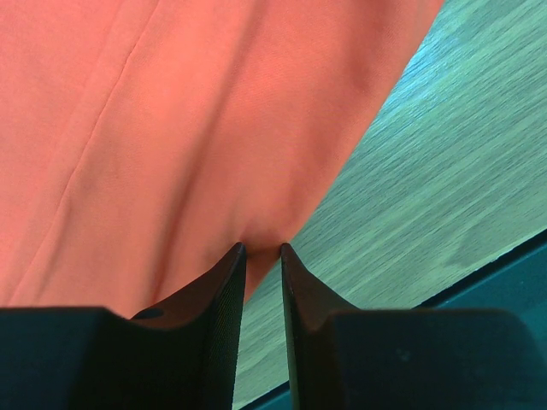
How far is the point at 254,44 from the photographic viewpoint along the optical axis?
0.381ft

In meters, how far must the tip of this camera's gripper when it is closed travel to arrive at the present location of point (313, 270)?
0.030

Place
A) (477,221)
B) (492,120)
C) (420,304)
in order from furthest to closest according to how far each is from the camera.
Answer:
(420,304) → (477,221) → (492,120)

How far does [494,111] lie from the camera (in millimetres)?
139

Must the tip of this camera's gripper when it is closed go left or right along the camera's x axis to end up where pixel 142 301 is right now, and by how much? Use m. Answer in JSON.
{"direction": "left", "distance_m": 0.055}

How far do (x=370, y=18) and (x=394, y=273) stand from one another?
0.383 feet

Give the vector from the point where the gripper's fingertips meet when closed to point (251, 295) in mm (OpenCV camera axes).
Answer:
(-6, 24, 16)

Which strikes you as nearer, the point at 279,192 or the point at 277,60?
the point at 277,60

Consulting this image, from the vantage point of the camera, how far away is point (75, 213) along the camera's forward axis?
0.135m

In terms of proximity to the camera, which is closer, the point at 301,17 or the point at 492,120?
the point at 301,17

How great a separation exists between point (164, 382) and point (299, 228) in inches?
4.03

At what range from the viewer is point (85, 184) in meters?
0.131

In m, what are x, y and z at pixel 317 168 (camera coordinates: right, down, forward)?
(0.017, -0.017, 0.139)

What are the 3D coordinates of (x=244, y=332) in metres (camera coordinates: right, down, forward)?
(-0.017, 0.065, 0.175)

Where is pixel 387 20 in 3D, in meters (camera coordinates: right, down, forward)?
(0.038, -0.065, 0.114)

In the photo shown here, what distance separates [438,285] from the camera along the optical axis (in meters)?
0.177

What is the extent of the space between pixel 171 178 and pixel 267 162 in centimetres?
3.8

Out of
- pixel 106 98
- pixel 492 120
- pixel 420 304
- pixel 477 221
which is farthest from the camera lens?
pixel 420 304

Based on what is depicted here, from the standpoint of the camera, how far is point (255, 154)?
133mm

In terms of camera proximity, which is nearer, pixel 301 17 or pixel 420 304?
pixel 301 17

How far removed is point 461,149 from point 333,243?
0.227 feet

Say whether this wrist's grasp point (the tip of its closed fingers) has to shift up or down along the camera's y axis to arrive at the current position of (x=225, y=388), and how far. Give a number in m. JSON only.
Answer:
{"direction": "down", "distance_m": 0.030}

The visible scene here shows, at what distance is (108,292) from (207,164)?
0.251 ft

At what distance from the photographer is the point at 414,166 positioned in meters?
0.146

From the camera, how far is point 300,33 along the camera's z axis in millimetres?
116

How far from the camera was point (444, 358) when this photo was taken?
0.101ft

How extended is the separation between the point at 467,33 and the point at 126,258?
0.164 meters
